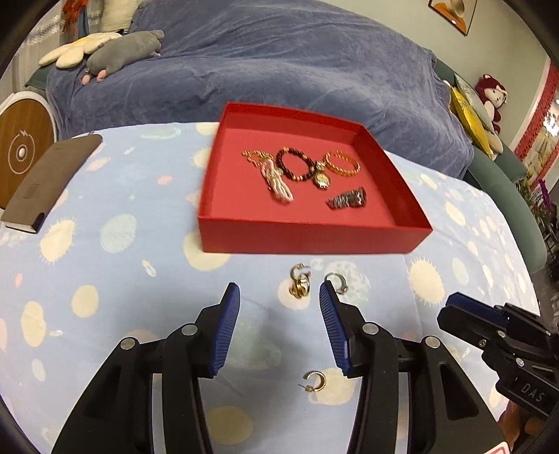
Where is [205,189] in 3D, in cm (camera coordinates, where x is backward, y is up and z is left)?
(-17.3, 3.9, 6.4)

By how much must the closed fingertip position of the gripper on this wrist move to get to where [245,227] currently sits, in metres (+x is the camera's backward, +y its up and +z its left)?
(-0.033, 0.041, 0.027)

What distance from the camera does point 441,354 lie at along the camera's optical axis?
5.4 cm

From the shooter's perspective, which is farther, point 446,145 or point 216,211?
point 446,145

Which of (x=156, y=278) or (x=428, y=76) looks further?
(x=428, y=76)

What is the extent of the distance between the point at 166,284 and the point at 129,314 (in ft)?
0.148

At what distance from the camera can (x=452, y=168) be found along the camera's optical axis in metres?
0.853

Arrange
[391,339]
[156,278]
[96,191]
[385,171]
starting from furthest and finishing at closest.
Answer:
[385,171]
[96,191]
[156,278]
[391,339]

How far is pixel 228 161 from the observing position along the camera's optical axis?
26.9 cm

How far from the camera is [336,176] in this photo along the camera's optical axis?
298mm

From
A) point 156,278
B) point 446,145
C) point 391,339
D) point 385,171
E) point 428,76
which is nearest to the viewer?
point 391,339

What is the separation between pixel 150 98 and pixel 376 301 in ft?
2.894

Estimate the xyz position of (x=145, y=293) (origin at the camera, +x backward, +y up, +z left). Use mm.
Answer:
(-153, -49, 115)

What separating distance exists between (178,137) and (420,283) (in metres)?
0.395

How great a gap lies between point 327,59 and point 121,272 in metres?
1.185

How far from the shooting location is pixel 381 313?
0.610ft

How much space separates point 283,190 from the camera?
0.803 ft

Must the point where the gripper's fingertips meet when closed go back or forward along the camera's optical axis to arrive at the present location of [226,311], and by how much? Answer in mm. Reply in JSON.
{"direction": "back", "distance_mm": 38}

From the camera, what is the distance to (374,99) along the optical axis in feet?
2.332

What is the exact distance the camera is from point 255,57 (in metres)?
0.752

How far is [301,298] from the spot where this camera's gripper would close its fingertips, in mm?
58

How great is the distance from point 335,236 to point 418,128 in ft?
3.050

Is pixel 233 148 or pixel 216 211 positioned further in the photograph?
pixel 233 148

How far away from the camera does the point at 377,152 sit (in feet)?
0.979

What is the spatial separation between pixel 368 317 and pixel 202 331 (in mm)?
159

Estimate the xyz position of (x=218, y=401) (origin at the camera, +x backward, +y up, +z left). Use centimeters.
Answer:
(-11.8, -12.0, 4.5)

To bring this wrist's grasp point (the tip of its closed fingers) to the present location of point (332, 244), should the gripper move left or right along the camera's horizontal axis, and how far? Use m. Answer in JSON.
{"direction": "right", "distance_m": 0.048}
